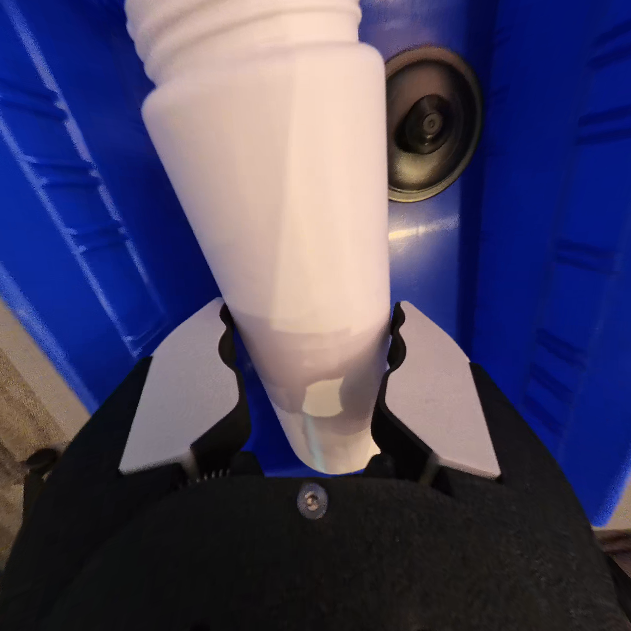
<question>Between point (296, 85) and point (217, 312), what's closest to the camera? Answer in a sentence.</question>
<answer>Point (296, 85) is closer.</answer>
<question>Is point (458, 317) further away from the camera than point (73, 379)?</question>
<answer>Yes.</answer>
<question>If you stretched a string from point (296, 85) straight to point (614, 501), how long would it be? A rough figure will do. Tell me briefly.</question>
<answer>Close to 0.21 m.</answer>
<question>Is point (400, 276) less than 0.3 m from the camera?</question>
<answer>Yes.</answer>
